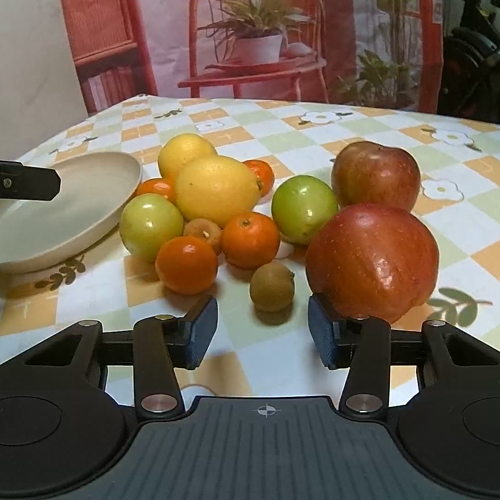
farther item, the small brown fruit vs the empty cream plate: empty cream plate
